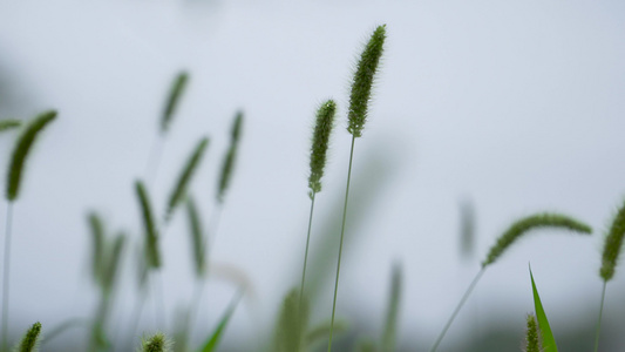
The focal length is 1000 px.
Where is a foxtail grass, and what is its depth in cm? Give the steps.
Position in the image: (317, 168)
Opposite edges: (298, 337), (328, 100)
Apparent size = √((328 − 298)² + (337 − 100)²) = 239 px
Physical size ≈ 12.5 cm
Depth = focal length × physical size / apparent size = 1000 × 12.5 / 239 = 52.3 cm
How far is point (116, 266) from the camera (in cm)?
75.9
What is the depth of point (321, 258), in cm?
60.8
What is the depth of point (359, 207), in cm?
64.3
